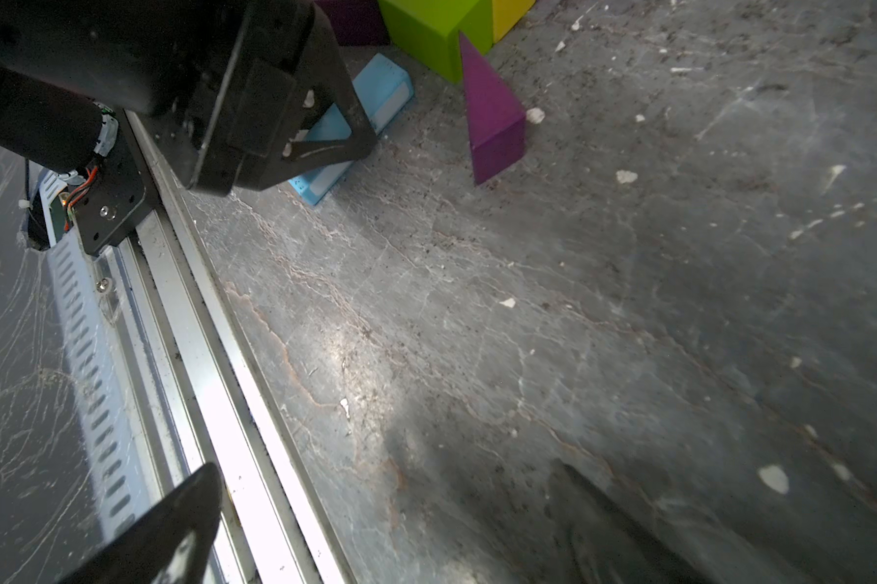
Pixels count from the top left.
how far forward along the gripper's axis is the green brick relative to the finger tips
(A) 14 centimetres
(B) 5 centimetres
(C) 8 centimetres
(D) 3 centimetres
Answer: (A) 14 centimetres
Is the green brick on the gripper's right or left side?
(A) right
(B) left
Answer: (A) right
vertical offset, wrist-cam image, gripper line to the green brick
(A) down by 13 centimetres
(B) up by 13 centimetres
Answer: (B) up by 13 centimetres
